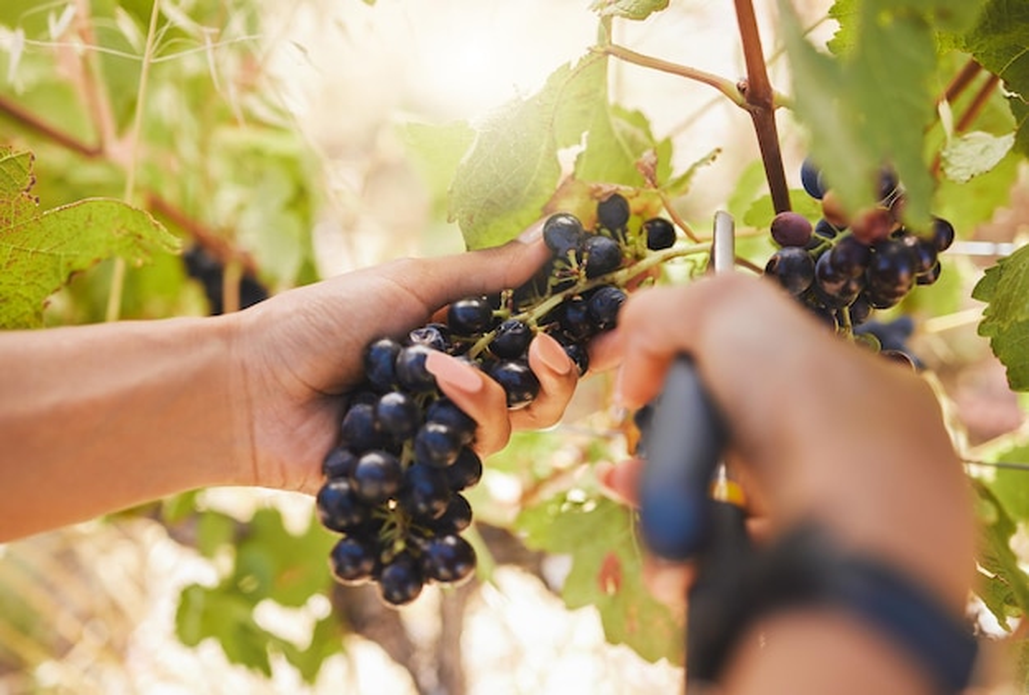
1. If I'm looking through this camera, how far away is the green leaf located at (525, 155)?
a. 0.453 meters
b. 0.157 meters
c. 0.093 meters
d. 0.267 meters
a
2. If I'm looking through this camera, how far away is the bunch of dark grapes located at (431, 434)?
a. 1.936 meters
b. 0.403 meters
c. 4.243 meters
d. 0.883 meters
b
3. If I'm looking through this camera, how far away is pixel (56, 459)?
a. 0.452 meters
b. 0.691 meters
a
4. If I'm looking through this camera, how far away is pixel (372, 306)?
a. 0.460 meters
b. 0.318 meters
a
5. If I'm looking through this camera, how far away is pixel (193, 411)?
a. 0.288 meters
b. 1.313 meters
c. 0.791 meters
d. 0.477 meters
d
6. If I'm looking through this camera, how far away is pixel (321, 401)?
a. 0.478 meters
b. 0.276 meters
a
